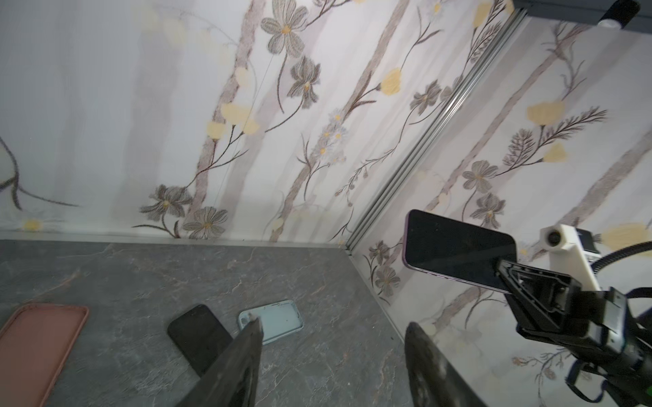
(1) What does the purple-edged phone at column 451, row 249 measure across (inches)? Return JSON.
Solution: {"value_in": 2.7}
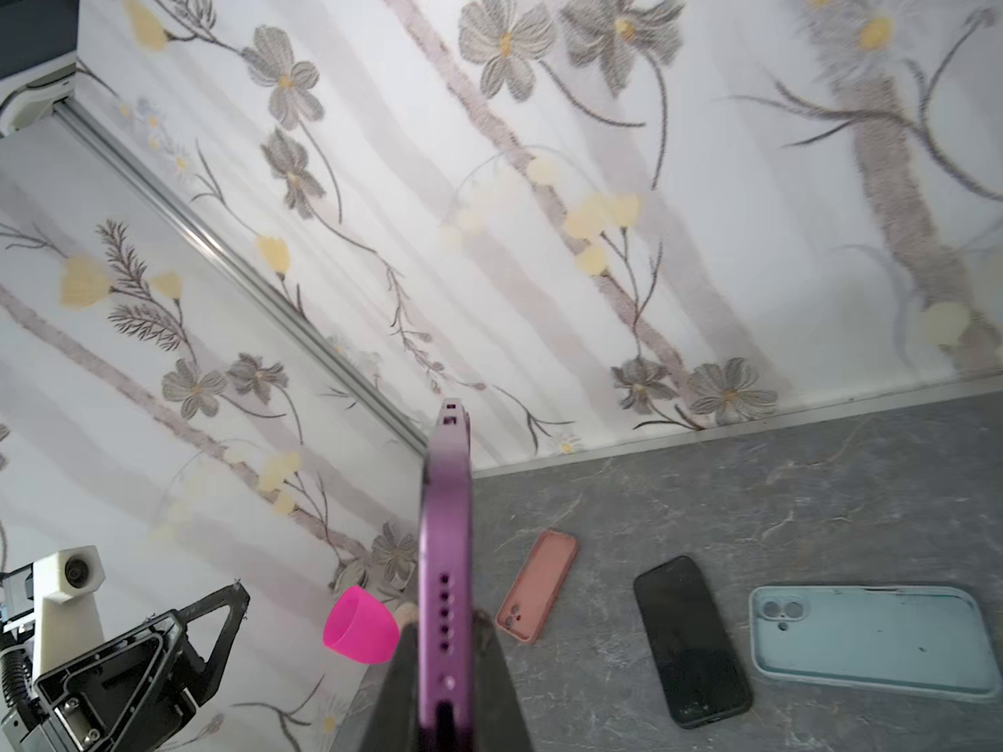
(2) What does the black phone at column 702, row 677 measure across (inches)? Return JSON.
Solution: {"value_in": 2.9}
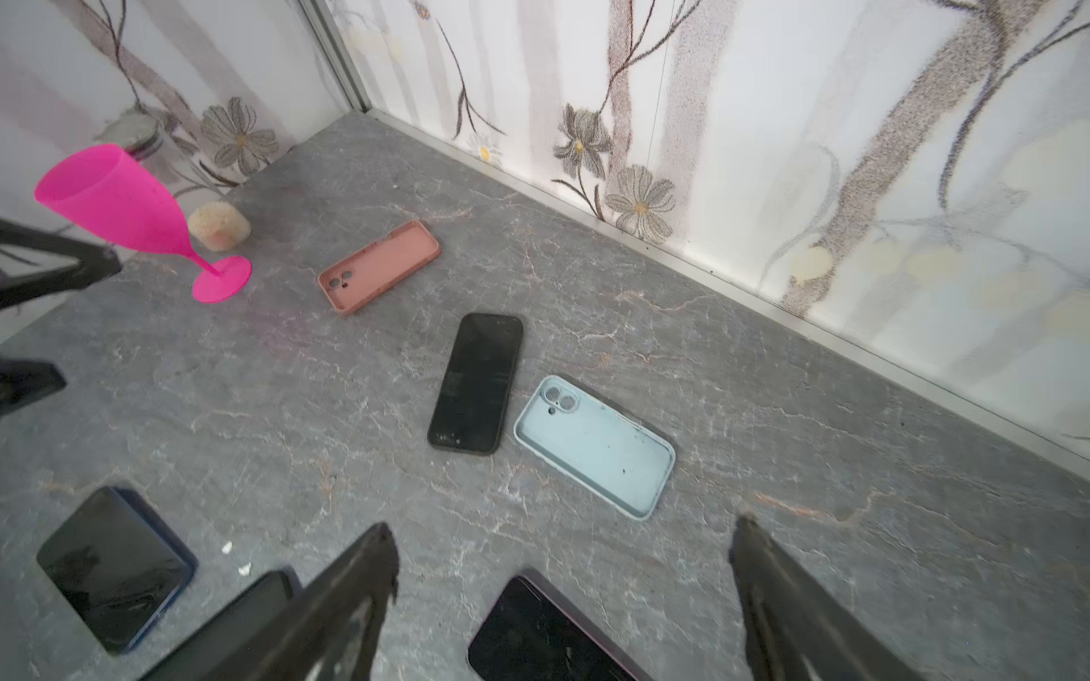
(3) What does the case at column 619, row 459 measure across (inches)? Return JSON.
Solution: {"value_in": 2.9}
